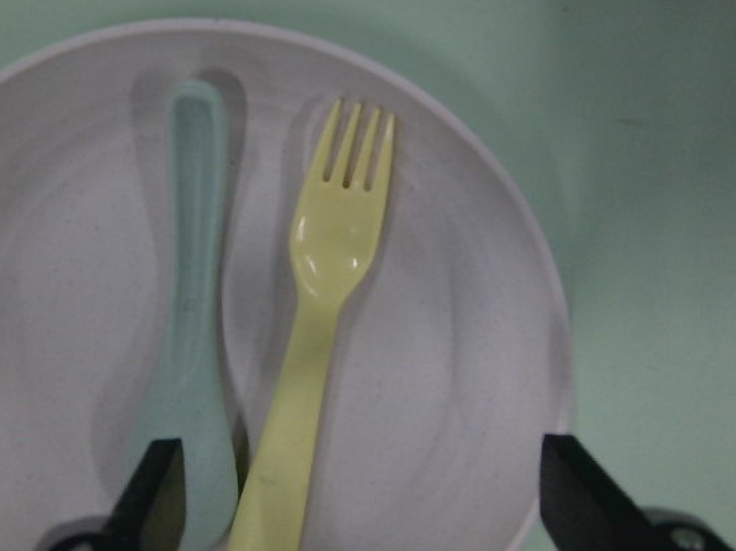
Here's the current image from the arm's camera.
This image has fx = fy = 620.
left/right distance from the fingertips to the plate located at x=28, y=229 Left by 9.5 cm.
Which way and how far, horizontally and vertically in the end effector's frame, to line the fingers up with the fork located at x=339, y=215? Left by 0.4 cm / up by 6.0 cm.
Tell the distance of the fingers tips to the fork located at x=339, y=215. 6.5 cm.
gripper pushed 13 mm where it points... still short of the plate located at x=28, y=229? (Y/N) Y.
